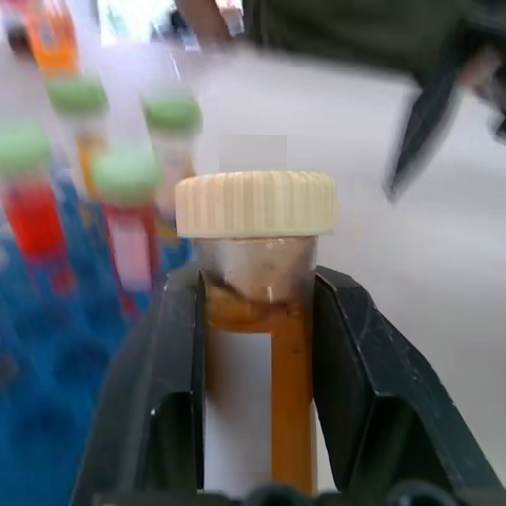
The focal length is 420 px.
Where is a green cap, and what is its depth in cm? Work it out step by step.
Location: (127, 174)
Opposite edges: (93, 176), (162, 176)
Apparent size = 162 − 93 = 69 px
Actual size ≈ 3.4 cm
Distance = focal length × actual size / apparent size = 420 × 3.4 / 69 = 20.7 cm
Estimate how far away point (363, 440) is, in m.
0.064
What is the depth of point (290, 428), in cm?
8.4
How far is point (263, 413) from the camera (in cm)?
8.3
